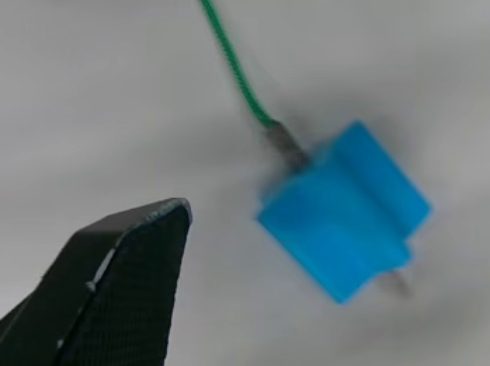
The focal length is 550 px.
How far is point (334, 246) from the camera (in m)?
0.133
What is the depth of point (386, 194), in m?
0.141
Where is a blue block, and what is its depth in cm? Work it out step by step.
Pixel: (346, 213)
Opposite edges: (297, 261), (402, 172)
Apparent size = √((402 - 297)² + (261 - 172)²) = 138 px
Real size ≈ 3.6 cm
Distance from the camera = focal length × real size / apparent size = 550 × 3.6 / 138 = 14.3 cm
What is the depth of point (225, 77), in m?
0.137
